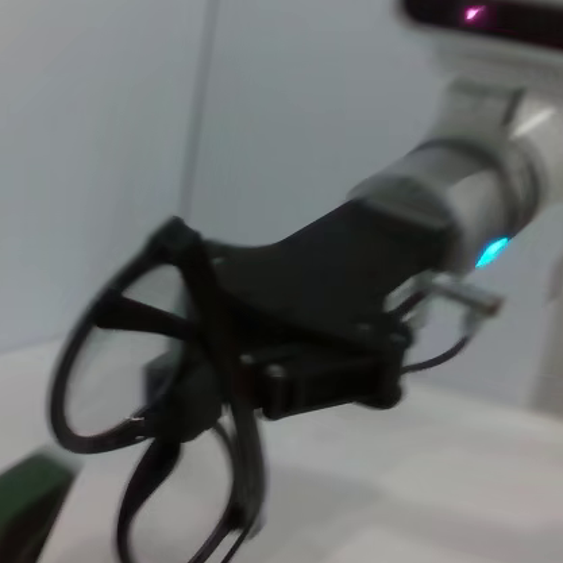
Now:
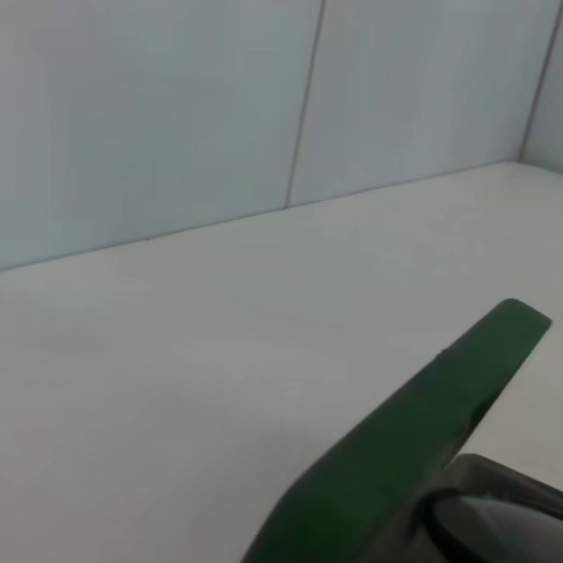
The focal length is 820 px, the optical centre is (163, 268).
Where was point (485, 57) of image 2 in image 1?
[134, 214]
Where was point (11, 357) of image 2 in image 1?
out of view
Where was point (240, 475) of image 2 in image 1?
out of view
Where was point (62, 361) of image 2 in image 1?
out of view
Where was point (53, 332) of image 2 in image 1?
out of view
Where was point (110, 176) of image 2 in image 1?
out of view
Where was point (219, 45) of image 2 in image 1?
out of view
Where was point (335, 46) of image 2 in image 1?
out of view
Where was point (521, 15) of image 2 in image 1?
[163, 178]
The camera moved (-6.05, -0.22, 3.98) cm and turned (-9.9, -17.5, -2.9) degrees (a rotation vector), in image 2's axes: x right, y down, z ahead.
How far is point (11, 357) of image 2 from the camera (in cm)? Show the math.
In image 1: out of view, so can't triangulate
Depth ≈ 36.3 cm
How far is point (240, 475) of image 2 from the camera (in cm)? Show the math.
In image 1: out of view, so can't triangulate
Depth ≈ 30.4 cm
